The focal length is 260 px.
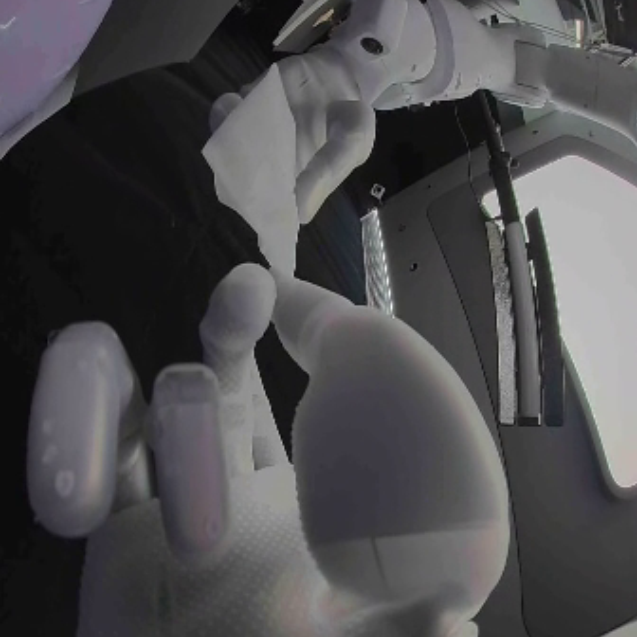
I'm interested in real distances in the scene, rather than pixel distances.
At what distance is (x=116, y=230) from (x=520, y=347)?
0.969m

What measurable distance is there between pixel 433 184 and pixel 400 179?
1.411 feet

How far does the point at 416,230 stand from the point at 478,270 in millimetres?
873

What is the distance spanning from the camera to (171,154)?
73.5cm

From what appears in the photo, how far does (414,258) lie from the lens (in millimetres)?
2455

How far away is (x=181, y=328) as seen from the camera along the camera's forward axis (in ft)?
2.090

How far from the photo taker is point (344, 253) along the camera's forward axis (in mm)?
2151

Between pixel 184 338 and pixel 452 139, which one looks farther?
pixel 452 139

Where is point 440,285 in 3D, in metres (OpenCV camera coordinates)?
(1.073, -0.247, 2.110)

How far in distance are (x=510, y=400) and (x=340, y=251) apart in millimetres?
1760

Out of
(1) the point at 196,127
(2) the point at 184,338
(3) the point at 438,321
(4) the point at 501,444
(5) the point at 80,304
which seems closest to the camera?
(5) the point at 80,304

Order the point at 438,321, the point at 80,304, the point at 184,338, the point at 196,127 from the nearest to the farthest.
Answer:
the point at 80,304
the point at 184,338
the point at 196,127
the point at 438,321

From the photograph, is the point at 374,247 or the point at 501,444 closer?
the point at 501,444

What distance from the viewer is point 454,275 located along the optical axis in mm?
2072

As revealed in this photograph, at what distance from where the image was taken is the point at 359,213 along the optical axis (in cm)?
324.1

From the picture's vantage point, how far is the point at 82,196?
1.444 ft

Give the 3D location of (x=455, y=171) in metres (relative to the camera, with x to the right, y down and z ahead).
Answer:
(1.667, -1.441, 2.697)

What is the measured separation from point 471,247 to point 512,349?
2.005 metres

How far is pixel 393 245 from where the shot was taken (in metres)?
2.720

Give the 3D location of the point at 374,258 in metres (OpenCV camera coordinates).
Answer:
(0.586, -0.504, 2.631)

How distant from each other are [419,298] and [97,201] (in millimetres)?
2242

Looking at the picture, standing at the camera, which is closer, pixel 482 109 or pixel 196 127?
pixel 482 109

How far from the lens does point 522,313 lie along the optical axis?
0.447m
